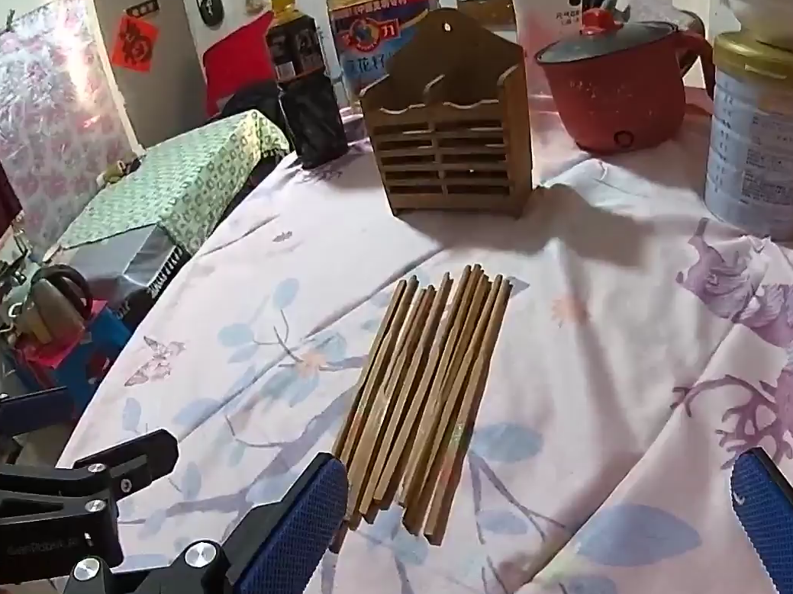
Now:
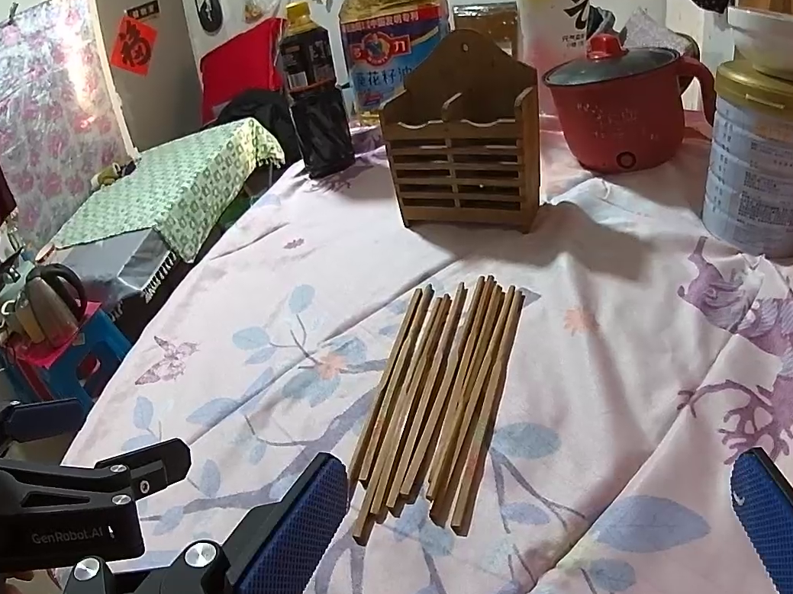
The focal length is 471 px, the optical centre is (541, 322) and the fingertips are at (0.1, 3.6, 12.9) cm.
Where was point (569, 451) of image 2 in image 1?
[552, 454]
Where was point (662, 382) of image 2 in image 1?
[655, 377]
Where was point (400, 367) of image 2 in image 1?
[379, 363]
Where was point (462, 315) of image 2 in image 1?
[446, 307]
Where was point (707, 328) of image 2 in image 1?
[706, 317]
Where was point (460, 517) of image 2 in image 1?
[434, 525]
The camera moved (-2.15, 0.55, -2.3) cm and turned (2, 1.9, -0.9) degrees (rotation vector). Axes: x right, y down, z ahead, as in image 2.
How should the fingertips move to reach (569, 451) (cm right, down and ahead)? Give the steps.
Same point in image 1: (552, 454)
Lens distortion: small
Without the rotation = (552, 454) rotated by (-2, -1.9, 0.9) degrees = (534, 472)
Parallax in x = 534 - 569 = -35 px
Pixels from centre = 534 - 541 = -7 px
Depth = (focal length * move right - pixels from centre * move ahead) / parallax = (471 * (-2.15) - (-7) * (-2.3)) / (-35) = (-1012.65 - 16.1) / (-35) = -1028.75 / (-35) = 29.4 cm
Right of the camera ≈ 1.8 cm
Down from the camera ≈ 8.3 cm
From the fingertips = (right, down, depth) - fingertips = (1.8, 8.3, 29.4) - (0.1, 3.6, 12.9) = (1.7, 4.7, 16.5) cm
Would closing now pinch that exact spot? no
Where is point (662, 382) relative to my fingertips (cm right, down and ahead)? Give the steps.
Same point in image 1: (655, 377)
Lens distortion: small
Without the rotation = (655, 377) rotated by (-2, -1.9, 0.9) degrees = (638, 395)
Parallax in x = 638 - 662 = -24 px
Pixels from centre = 638 - 541 = 97 px
Depth = (focal length * move right - pixels from centre * move ahead) / parallax = (471 * (-2.15) - 97 * (-2.3)) / (-24) = (-1012.65 - (-223.1)) / (-24) = -789.55 / (-24) = 32.9 cm
Right of the camera ≈ 8.7 cm
Down from the camera ≈ 4.3 cm
From the fingertips = (right, down, depth) - fingertips = (8.7, 4.3, 32.9) - (0.1, 3.6, 12.9) = (8.6, 0.7, 20.0) cm
Would closing now pinch that exact spot? no
